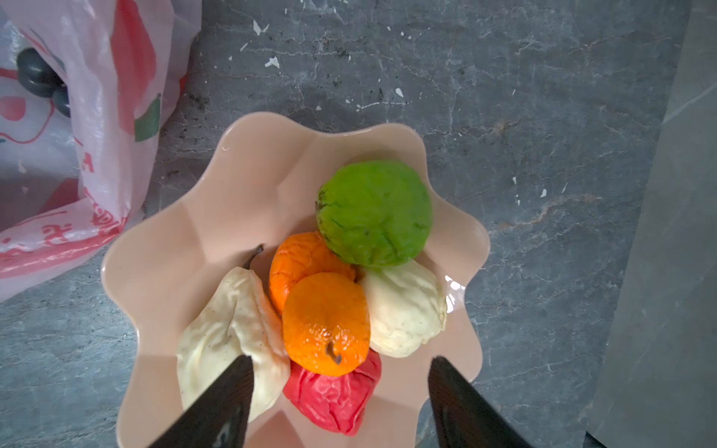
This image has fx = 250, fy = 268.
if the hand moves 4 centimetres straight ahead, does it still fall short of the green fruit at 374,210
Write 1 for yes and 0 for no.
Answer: 1
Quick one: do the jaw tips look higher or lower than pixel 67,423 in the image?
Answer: higher
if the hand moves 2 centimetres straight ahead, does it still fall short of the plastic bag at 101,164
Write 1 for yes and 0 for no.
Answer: 1
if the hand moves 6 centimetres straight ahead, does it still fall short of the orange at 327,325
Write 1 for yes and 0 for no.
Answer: 0
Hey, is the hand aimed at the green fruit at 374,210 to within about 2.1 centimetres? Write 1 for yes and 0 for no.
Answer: 0
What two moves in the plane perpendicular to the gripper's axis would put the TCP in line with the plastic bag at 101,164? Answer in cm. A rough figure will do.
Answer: left 10 / up 6
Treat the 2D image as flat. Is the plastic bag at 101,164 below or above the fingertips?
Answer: above
